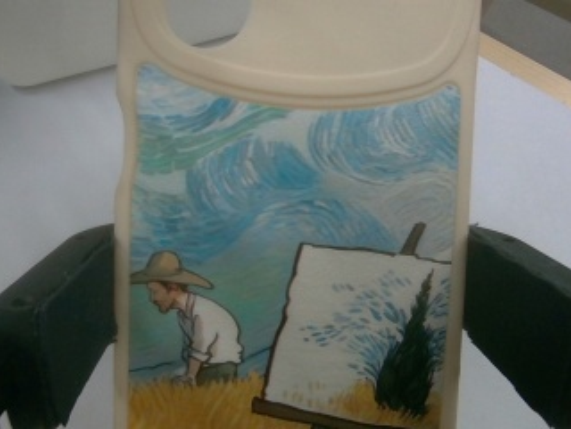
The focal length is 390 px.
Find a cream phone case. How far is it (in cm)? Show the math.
Position in the image: (289, 224)
Edges: (116, 214), (468, 214)
Span in pixels = 468 − 116 = 352 px
Real span ≈ 7.4 cm
Depth = focal length × real span ÷ span in pixels = 390 × 7.4 ÷ 352 = 8.2 cm
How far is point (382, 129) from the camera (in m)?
0.080
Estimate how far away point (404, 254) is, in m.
0.081
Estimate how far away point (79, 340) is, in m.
0.067
